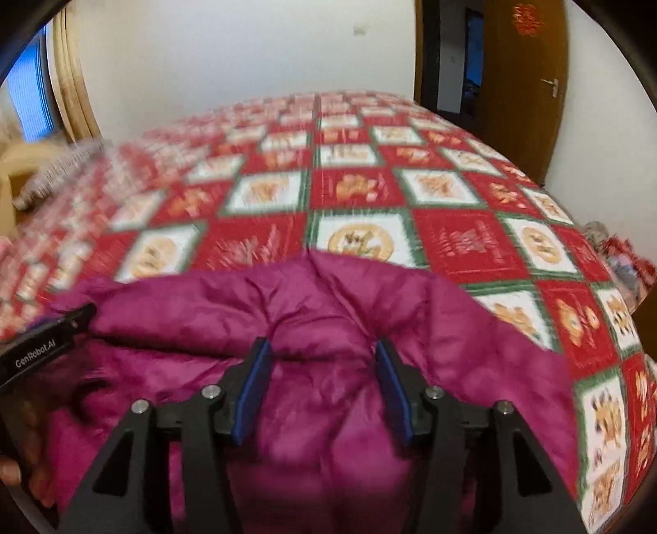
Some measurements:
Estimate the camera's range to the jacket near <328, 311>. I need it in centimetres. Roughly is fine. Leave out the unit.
14
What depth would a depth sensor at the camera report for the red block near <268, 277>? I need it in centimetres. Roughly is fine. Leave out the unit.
Not in view.
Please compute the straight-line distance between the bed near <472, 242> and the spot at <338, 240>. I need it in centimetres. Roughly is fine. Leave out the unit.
12
